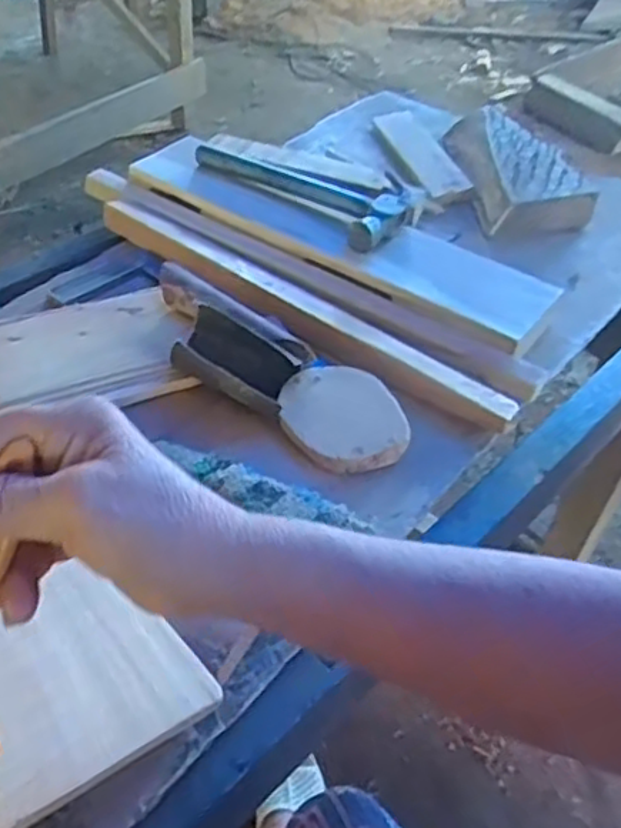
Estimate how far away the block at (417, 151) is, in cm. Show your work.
Opposite edges: (385, 114), (454, 199)
Physical size ≈ 13.4 cm
Size in pixels = √((454 − 385)² + (199 − 114)²) = 109 px
Focal length ≈ 820 px
Distance = focal length × physical size / size in pixels = 820 × 13.4 / 109 = 100.8 cm
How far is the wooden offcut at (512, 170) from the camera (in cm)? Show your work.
Opposite edges: (466, 116), (579, 230)
Physical size ≈ 18.9 cm
Size in pixels = √((579 − 466)² + (230 − 116)²) = 161 px
Distance = focal length × physical size / size in pixels = 820 × 18.9 / 161 = 96.3 cm
